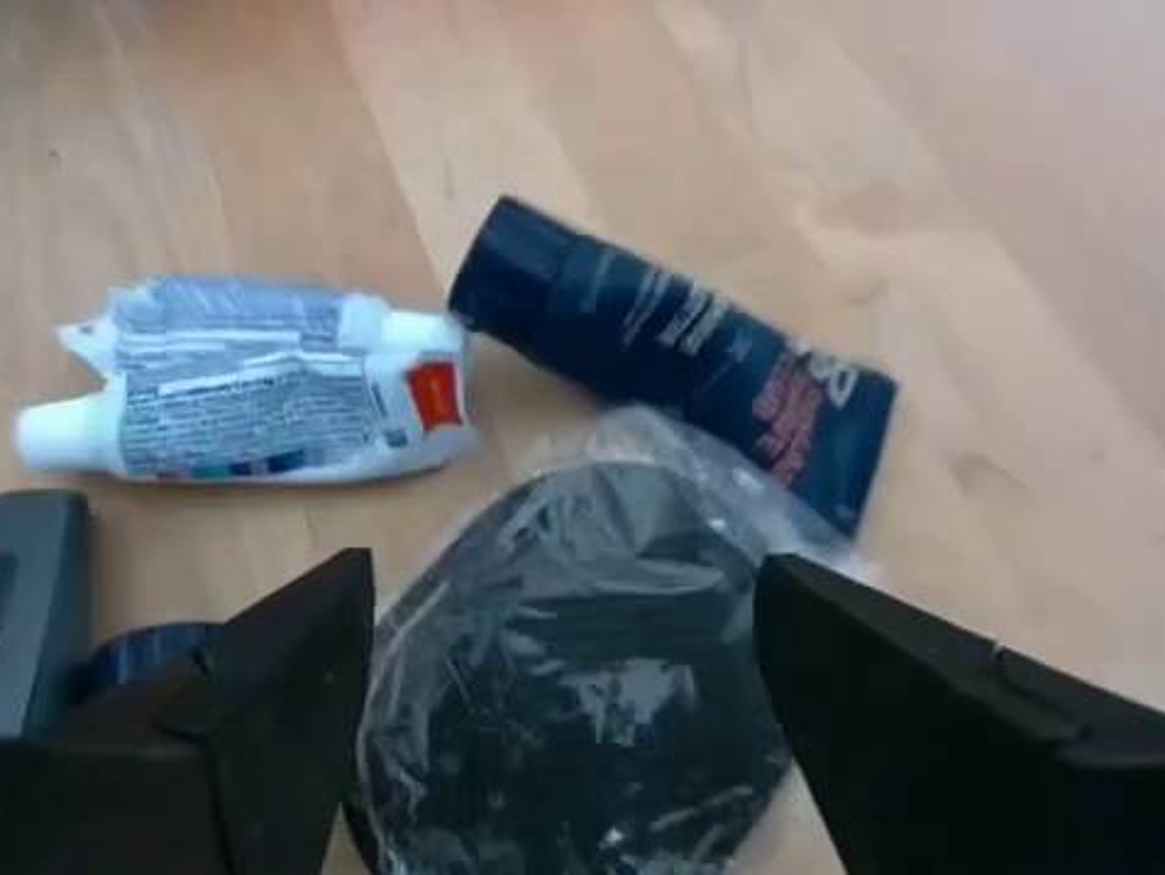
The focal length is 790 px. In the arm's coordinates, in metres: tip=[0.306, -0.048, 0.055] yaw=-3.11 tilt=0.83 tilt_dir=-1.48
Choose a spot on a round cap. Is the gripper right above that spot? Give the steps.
Round cap: at (518, 252)
Going straight down, the gripper lands at: (557, 647)
Offset right in the picture ≈ -0.005 m
Offset up in the picture ≈ 0.077 m
Picture right, in the arm's axes = (cos(yaw), sin(yaw)) = (cos(-3.11), sin(-3.11)) = (-1.000, -0.032)
Picture up, in the arm's axes = (-sin(yaw), cos(yaw)) = (0.032, -1.000)
Move = offset right * picture right + offset up * picture up = -0.005 * (-1.000, -0.032) + 0.077 * (0.032, -1.000) = (0.007, -0.077) m
New position = tip + move = (0.306, -0.048) + (0.007, -0.077) = (0.313, -0.125) m
Distance to move = sqrt(0.007^2 + (-0.077)^2) = 0.077 m
Lined up (within 0.02 m)? 0.077 >= 0.02, so no
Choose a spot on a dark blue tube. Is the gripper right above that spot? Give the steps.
Dark blue tube: at (602, 316)
Going straight down, the gripper lands at: (557, 647)
Offset right in the picture ≈ 0.012 m
Offset up in the picture ≈ 0.064 m
Picture right, in the arm's axes = (cos(yaw), sin(yaw)) = (cos(-3.11), sin(-3.11)) = (-1.000, -0.032)
Picture up, in the arm's axes = (-sin(yaw), cos(yaw)) = (0.032, -1.000)
Move = offset right * picture right + offset up * picture up = 0.012 * (-1.000, -0.032) + 0.064 * (0.032, -1.000) = (-0.010, -0.064) m
New position = tip + move = (0.306, -0.048) + (-0.010, -0.064) = (0.296, -0.112) m
Distance to move = sqrt((-0.010)^2 + (-0.064)^2) = 0.065 m
Lined up (within 0.02 m)? 0.065 >= 0.02, so no
